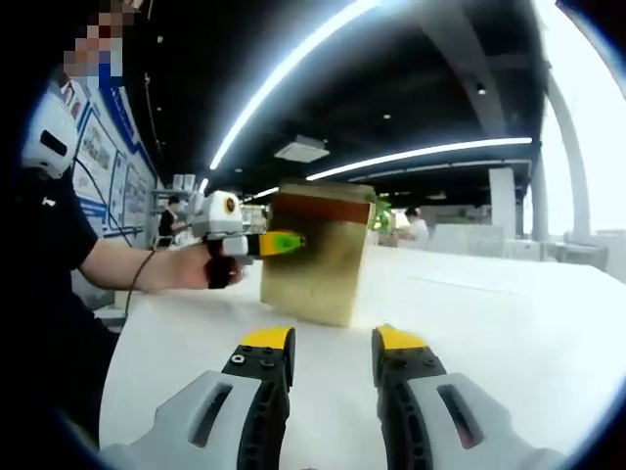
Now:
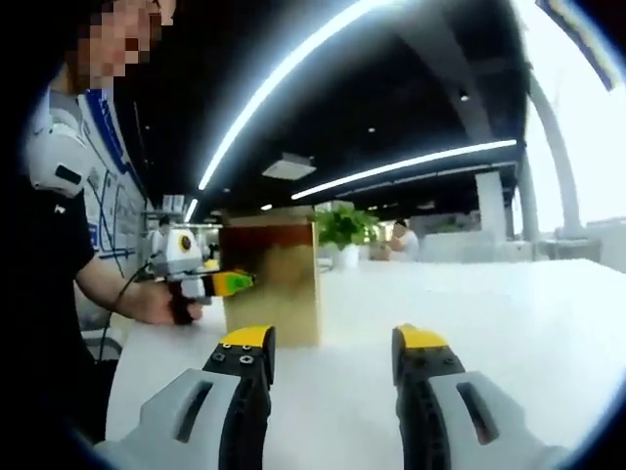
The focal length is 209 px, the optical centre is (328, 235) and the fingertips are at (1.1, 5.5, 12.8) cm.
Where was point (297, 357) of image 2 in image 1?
[328, 338]
